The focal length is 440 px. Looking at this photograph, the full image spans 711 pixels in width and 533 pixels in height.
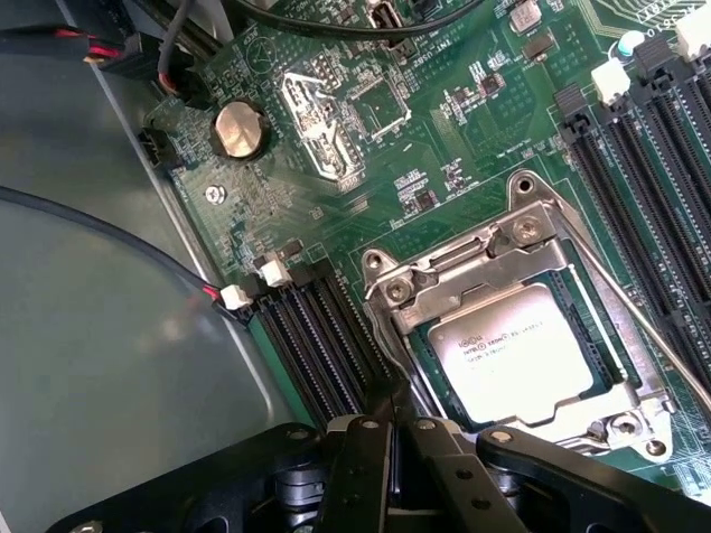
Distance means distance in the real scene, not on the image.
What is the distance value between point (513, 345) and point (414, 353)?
0.112 feet

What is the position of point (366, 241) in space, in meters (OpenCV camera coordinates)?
(0.004, -0.009, 0.159)

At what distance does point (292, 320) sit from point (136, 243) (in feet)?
0.205

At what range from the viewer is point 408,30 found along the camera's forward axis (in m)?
0.123

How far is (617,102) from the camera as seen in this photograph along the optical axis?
0.115 metres

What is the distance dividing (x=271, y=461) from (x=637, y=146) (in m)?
0.127

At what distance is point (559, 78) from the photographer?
0.130m

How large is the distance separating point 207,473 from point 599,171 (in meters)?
0.130

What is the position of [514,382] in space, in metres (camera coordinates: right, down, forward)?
(0.052, 0.038, 0.144)

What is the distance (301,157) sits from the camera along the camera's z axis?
0.162 meters

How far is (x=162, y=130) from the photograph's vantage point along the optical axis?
0.584ft

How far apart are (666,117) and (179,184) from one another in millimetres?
169

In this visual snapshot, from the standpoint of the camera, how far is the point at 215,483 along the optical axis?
0.085 m

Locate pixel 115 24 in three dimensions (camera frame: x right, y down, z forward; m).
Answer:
(-0.103, -0.104, 0.188)

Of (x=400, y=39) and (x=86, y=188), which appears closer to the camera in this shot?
(x=400, y=39)

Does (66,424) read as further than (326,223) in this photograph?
No

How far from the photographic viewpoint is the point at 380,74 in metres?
0.147

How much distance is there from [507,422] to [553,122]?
97 millimetres

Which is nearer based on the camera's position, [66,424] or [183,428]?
[66,424]

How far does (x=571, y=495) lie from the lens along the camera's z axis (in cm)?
8.5

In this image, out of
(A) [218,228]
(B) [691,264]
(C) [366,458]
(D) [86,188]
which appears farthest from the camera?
(A) [218,228]

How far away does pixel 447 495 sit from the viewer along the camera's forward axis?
77 mm

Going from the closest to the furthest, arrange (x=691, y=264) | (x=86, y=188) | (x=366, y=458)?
(x=366, y=458) → (x=691, y=264) → (x=86, y=188)
